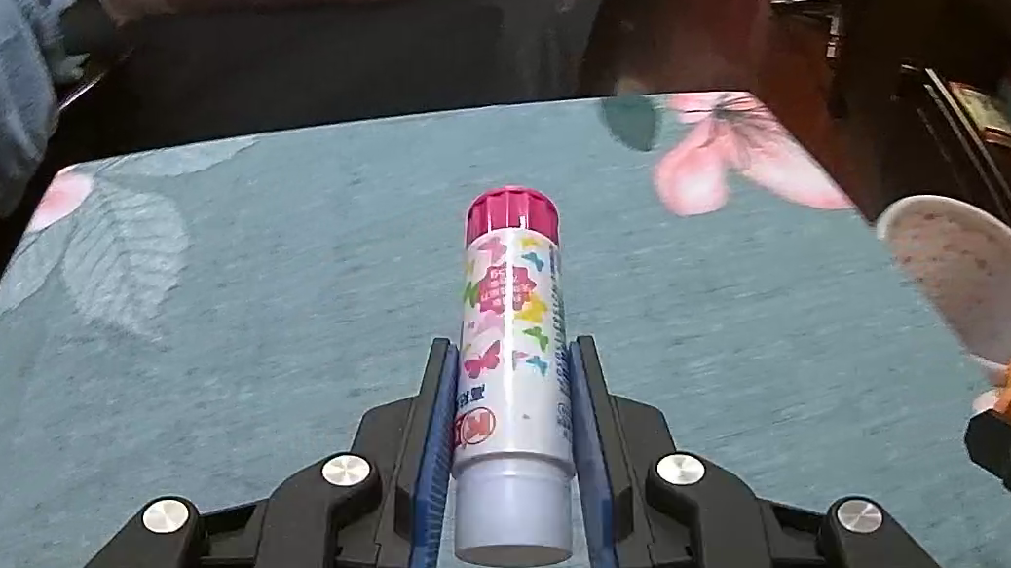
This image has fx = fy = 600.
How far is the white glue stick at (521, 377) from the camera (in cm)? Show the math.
Physical size ≈ 2.0 cm
Endpoints: (459, 377), (568, 377)
Size in pixels = 568 − 459 = 109 px
Depth = focal length × physical size / size in pixels = 600 × 2.0 / 109 = 11.0 cm
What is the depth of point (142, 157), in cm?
39.0
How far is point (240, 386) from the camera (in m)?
0.25
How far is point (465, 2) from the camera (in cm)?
58.9
